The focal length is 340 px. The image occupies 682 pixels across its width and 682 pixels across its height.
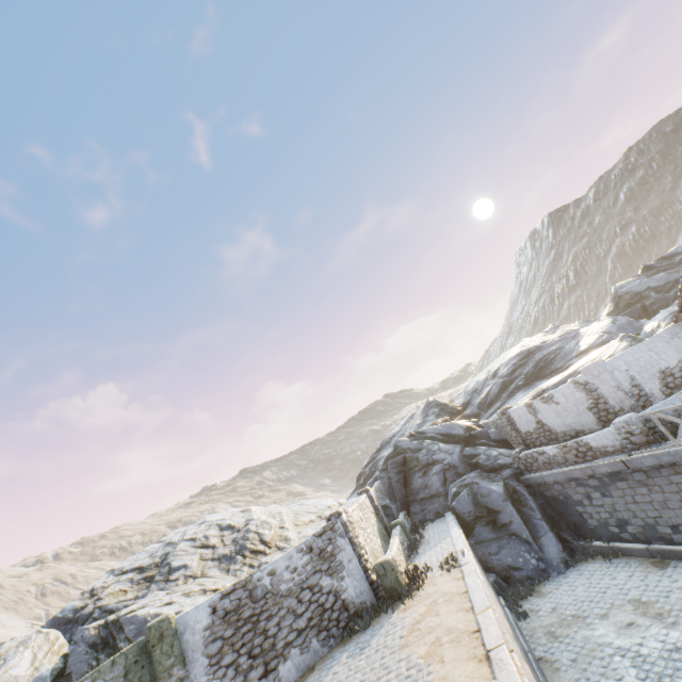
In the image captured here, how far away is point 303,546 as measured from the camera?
11.5 metres

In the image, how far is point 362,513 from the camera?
15344 millimetres

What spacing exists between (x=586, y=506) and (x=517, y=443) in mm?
4402

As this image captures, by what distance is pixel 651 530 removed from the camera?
1193 cm

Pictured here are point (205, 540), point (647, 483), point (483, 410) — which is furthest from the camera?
point (483, 410)

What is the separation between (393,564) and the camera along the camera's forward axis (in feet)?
37.5

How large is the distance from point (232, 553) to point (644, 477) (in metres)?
17.7

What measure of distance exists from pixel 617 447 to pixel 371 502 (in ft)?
36.1

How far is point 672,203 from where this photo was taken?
76938 millimetres

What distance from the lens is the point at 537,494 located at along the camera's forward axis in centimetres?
1667

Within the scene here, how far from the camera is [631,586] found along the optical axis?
37.0 ft

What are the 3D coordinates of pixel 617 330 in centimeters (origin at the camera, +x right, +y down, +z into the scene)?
(1955, -72, 2411)

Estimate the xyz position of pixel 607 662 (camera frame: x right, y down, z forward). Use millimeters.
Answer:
(7143, 8597, 9125)

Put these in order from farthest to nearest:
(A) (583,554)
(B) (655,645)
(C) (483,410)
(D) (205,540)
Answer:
1. (C) (483,410)
2. (D) (205,540)
3. (A) (583,554)
4. (B) (655,645)

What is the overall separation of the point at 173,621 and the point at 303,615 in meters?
3.70

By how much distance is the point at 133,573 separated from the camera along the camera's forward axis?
692 inches

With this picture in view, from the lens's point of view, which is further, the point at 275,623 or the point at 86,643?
the point at 86,643

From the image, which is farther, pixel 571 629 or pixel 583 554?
pixel 583 554

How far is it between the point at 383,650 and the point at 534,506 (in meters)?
10.8

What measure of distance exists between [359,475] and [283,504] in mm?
7857

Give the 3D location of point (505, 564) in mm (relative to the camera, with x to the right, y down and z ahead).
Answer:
(7291, 9887, 15102)

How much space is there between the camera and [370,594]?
447 inches

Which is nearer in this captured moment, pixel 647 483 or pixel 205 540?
pixel 647 483
